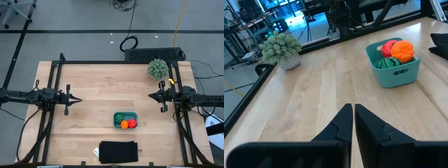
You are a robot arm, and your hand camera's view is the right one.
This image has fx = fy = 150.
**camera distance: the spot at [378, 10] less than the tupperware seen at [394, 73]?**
Nope.

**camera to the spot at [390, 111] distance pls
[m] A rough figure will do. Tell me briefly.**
From the viewpoint of this photo, the spot at [390, 111] is 0.29 m away.

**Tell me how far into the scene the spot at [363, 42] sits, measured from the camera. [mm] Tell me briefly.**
Relative to the camera, the spot at [363, 42] sits at a depth of 628 mm.

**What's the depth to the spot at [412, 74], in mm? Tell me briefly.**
The spot at [412, 74] appears at a camera distance of 306 mm.

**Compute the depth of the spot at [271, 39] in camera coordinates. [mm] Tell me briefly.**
Looking through the camera, the spot at [271, 39] is about 568 mm away.

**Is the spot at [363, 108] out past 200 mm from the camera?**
Nope.

